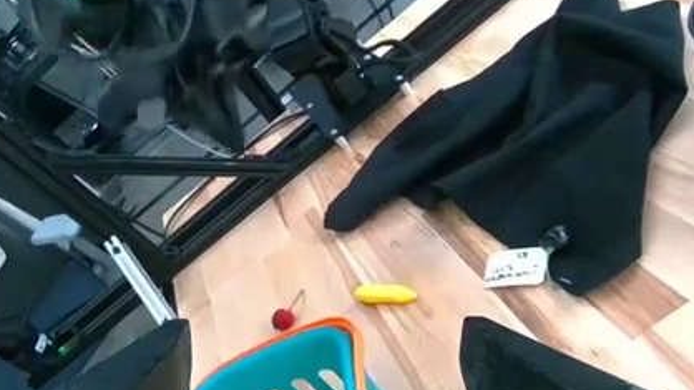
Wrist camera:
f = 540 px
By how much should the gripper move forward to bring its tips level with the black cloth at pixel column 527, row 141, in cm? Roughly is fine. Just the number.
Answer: 38
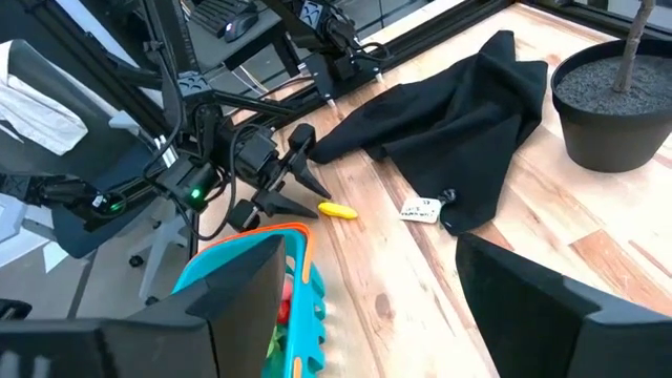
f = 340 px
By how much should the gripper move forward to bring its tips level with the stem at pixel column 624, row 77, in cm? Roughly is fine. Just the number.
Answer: 25
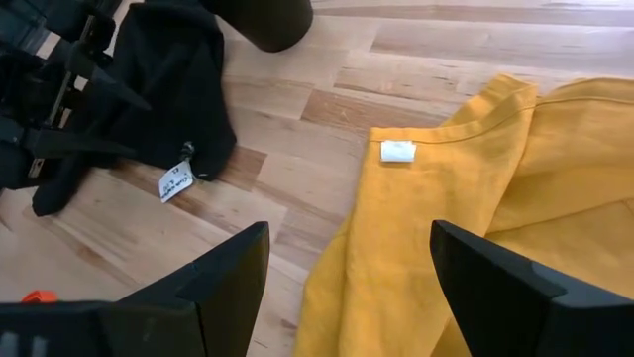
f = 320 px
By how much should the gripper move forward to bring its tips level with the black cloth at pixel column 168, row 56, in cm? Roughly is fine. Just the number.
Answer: 35
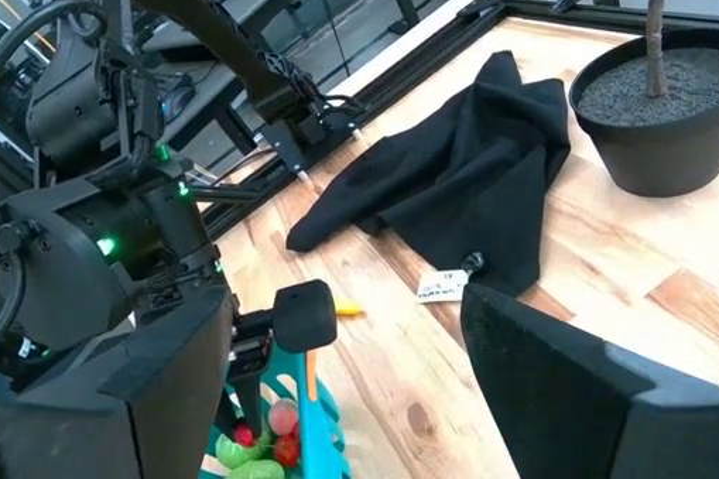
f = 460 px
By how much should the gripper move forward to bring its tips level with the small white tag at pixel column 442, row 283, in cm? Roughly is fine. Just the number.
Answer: 31
